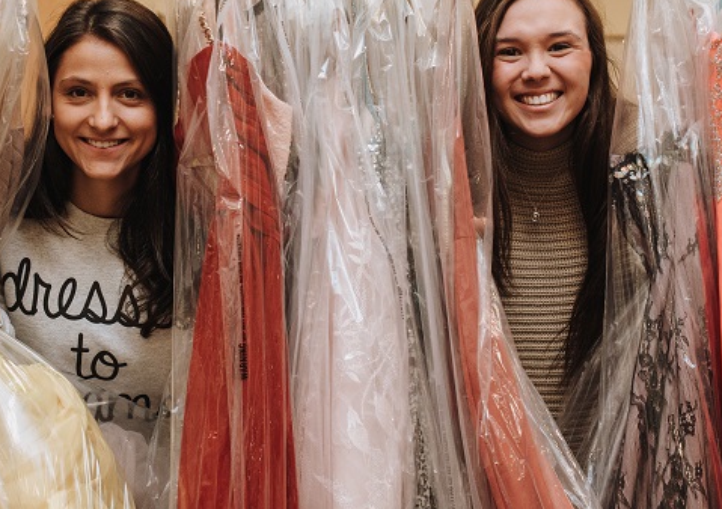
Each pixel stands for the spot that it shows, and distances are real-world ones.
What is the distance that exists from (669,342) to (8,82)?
29.6 inches

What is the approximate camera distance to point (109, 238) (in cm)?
124

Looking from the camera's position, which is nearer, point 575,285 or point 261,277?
point 261,277

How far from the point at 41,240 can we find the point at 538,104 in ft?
2.34

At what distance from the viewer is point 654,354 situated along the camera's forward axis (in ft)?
3.01

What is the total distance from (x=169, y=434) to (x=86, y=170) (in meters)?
0.38

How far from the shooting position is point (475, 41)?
954 mm

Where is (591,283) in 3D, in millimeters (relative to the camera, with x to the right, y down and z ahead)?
(314, 40, 1219)

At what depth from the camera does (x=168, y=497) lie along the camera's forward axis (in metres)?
0.96

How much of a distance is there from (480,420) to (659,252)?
0.26 metres

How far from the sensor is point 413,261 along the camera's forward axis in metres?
0.92

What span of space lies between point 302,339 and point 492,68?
1.69 feet

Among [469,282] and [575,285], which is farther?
[575,285]

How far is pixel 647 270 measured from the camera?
95 cm

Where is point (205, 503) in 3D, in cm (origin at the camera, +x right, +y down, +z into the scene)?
(-14, 23, 82)

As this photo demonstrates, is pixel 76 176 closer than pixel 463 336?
No

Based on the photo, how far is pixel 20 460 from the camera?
855 mm

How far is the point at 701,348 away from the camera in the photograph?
911 millimetres

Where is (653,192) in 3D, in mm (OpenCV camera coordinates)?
(313, -67, 953)

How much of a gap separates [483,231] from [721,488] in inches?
13.5

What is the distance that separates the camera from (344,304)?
0.86 metres
